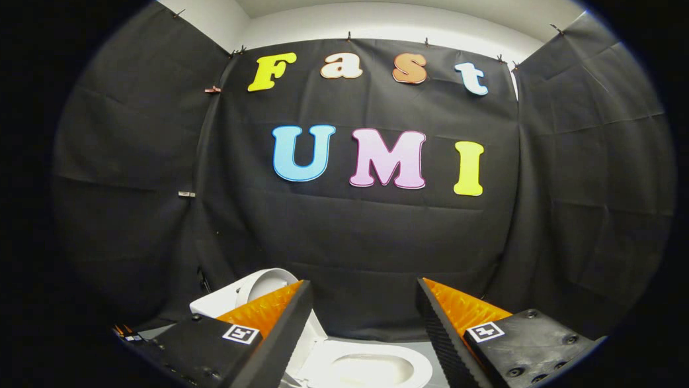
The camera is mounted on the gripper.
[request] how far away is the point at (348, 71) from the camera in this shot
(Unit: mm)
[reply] 1100 mm
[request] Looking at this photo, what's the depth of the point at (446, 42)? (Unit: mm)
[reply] 1063 mm
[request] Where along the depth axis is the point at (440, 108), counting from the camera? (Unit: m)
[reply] 0.997 m
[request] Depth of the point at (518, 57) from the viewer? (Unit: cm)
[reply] 94.3 cm
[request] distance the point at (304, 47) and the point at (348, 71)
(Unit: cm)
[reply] 47.1 cm
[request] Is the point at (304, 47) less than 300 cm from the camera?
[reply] yep
